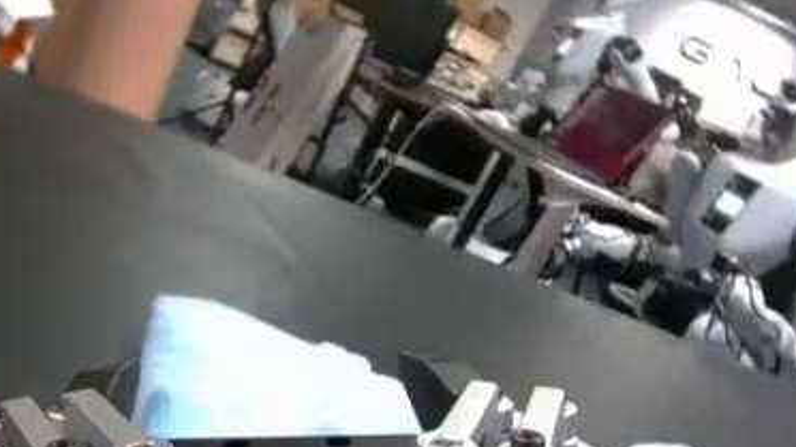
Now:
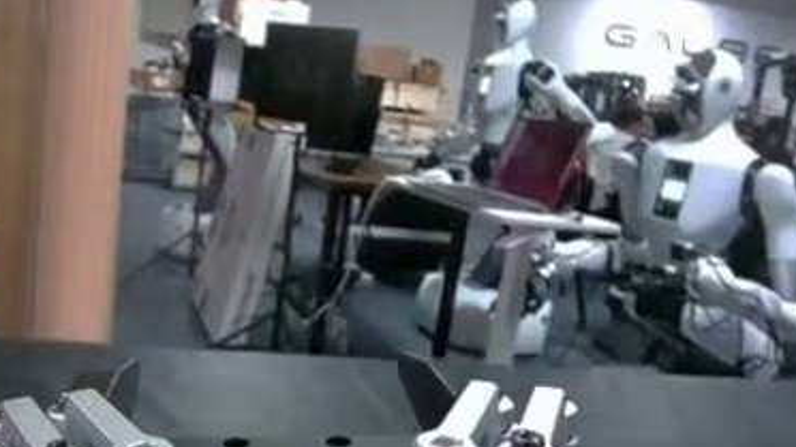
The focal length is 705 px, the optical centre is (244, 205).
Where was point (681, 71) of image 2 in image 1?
[787, 88]
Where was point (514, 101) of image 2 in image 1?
[590, 72]
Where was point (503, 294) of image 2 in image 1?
[524, 252]
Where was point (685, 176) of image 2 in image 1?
[747, 194]
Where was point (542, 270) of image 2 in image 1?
[567, 242]
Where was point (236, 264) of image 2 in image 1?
[265, 144]
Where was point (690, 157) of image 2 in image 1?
[759, 177]
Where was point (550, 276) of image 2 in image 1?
[572, 251]
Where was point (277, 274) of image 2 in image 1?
[303, 166]
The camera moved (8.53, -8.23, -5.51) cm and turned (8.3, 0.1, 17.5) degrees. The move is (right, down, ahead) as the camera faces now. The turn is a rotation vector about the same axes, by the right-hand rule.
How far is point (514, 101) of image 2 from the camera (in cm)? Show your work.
Match in image 1: (590, 72)
Lens distortion: small
With the camera's turn undone = (590, 72) rotated by (-8.3, -0.1, -17.5) degrees = (540, 80)
Shift in x = 540 − 514 = 26 px
Pixels from centre = 540 − 244 = 296 px
Depth = (focal length × move right − pixels from centre × move ahead) / shift = (705 × 8.53 − 296 × (-5.51)) / 26 = (6013.65 − (-1630.96)) / 26 = 7644.61 / 26 = 294.0 cm
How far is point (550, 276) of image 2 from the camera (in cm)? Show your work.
Match in image 1: (572, 251)
Lens distortion: small
With the camera's turn undone = (572, 251) rotated by (-8.3, -0.1, -17.5) degrees = (588, 251)
Shift in x = 588 − 550 = 38 px
Pixels from centre = 588 − 244 = 344 px
Depth = (focal length × move right − pixels from centre × move ahead) / shift = (705 × 8.53 − 344 × (-5.51)) / 38 = (6013.65 − (-1895.44)) / 38 = 7909.09 / 38 = 208.1 cm
